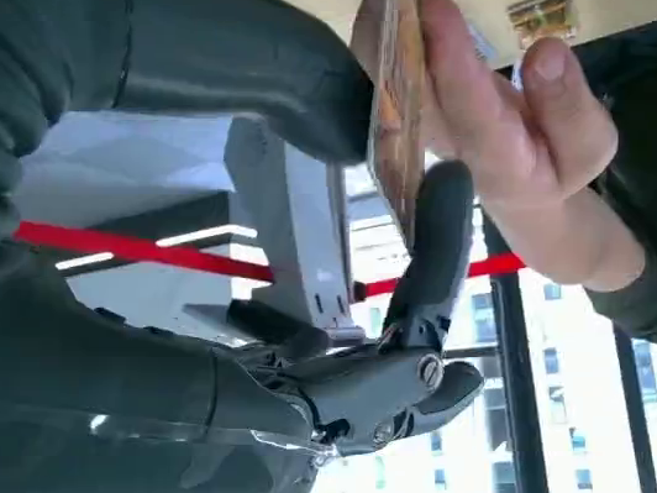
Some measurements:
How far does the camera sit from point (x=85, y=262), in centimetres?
409.1 centimetres
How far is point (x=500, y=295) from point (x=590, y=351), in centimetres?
61.2 centimetres
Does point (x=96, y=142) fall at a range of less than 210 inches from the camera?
yep
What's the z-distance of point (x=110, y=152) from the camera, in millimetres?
2767 millimetres
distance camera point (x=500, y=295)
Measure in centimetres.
324.0 centimetres
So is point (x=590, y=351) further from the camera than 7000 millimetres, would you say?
nope
